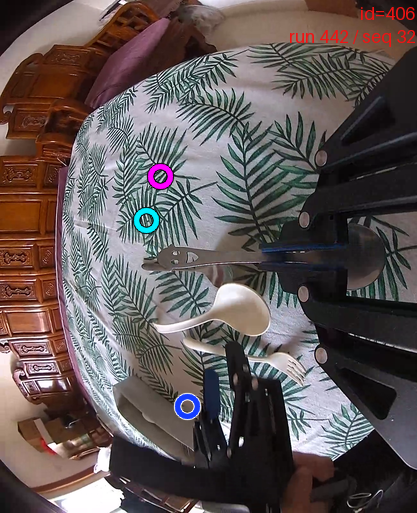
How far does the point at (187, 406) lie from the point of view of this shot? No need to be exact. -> 0.25 m.
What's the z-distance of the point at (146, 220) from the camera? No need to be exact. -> 0.25 m.
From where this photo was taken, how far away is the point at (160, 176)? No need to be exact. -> 0.23 m.
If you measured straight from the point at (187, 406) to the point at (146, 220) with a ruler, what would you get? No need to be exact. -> 0.29 m.
